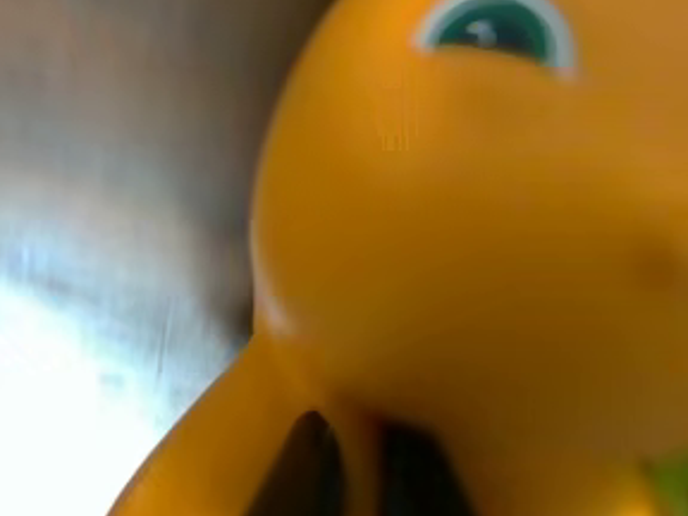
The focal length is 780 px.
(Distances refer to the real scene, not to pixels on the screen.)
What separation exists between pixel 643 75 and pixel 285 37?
5.5 centimetres

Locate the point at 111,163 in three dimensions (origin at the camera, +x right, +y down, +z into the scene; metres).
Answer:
(-0.036, -0.015, 0.121)

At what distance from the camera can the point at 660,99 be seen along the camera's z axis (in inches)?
3.43

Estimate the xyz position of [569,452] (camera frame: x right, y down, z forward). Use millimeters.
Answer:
(26, 23, 92)

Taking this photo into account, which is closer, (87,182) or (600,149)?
(600,149)

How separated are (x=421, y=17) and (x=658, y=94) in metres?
0.029

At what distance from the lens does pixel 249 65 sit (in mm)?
119

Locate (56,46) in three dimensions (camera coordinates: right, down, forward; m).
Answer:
(-0.044, -0.032, 0.115)

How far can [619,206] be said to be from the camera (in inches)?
3.34

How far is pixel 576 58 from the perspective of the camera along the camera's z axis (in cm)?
8.7

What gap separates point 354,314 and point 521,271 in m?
0.019

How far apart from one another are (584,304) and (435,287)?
0.055 ft

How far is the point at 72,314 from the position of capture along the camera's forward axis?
128 millimetres

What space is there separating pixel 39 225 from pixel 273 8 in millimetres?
50

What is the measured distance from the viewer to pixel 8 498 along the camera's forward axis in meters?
0.136

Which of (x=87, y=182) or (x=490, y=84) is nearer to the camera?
(x=490, y=84)

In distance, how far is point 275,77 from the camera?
0.119 m

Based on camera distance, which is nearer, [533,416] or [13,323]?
[533,416]

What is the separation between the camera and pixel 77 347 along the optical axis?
129 millimetres

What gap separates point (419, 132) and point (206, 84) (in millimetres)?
46

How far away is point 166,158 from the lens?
0.399 ft
